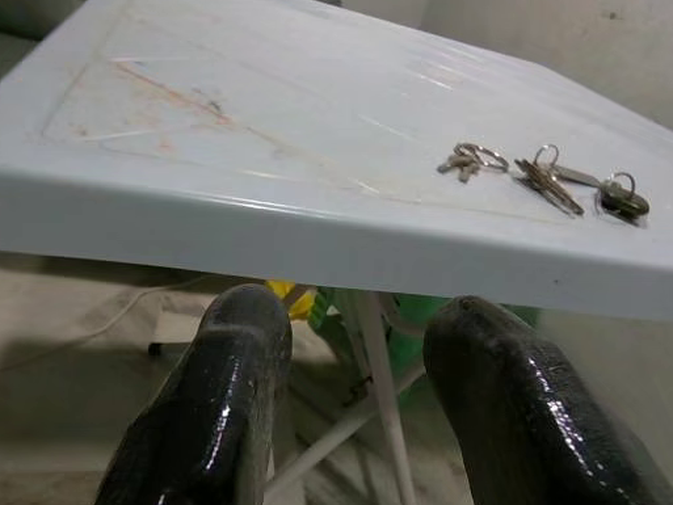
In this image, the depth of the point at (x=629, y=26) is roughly 1060 mm.
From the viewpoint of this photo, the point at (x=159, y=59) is 403 mm away.
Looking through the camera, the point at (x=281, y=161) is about 308 mm away.
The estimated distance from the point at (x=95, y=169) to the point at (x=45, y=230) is 35 mm.
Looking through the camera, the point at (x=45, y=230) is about 236 mm away.
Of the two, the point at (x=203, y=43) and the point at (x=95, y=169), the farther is the point at (x=203, y=43).
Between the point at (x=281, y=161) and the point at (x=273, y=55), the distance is 248 mm.
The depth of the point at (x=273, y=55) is 514 mm.
